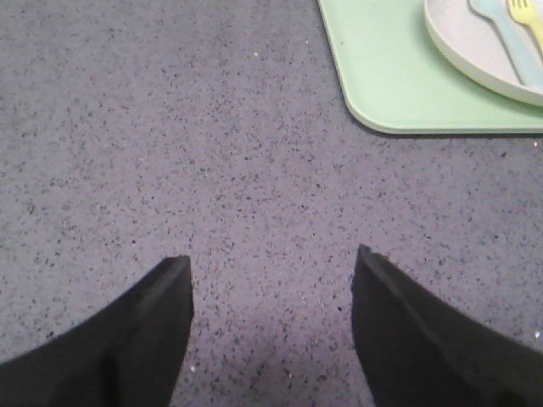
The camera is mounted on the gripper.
Q1. If you stretched a string from the spot at 393,97 straight to the spot at 128,350, how long would it be? Answer in centimetres. Return JSON.
A1. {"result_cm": 31.0}

Q2. Give me the depth of the spot at 129,80. Answer in centimetres. Return JSON.
A2. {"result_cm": 32.4}

Q3. how far is it the spot at 496,30 to the spot at 173,281
Answer in centimetres. Return JSON.
A3. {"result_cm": 43.4}

Q4. Is the spot at 173,281 nearer to the point the photo was taken from than the spot at 528,41? Return JSON.
A4. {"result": true}

Q5. For this image, determine the depth of the spot at 489,210. Answer in centimetres. Return JSON.
A5. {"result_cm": 28.4}

Q6. From the camera, how far is the spot at 128,350? Answer in centimetres. Return JSON.
A6. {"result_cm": 7.6}

